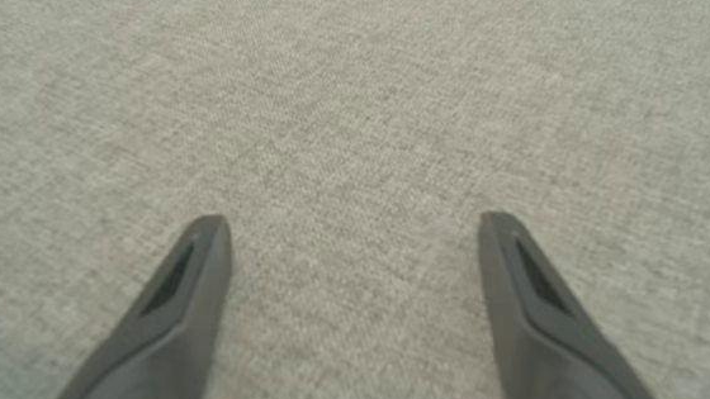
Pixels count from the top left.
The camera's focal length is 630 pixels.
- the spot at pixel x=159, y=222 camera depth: 11.7 centimeters
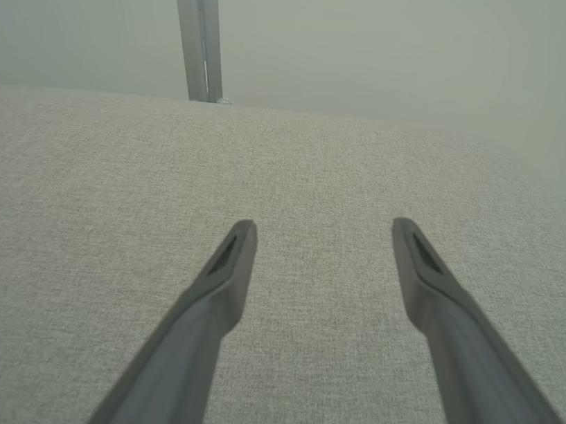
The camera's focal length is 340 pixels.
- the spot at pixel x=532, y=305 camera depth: 21.3 centimeters
